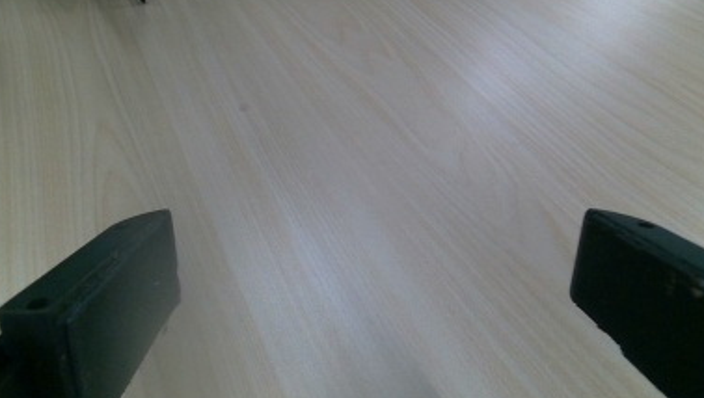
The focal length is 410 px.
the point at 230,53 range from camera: 0.28 metres
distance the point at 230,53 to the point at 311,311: 0.19 metres
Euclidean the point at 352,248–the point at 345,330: 0.04 metres
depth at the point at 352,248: 0.19 metres
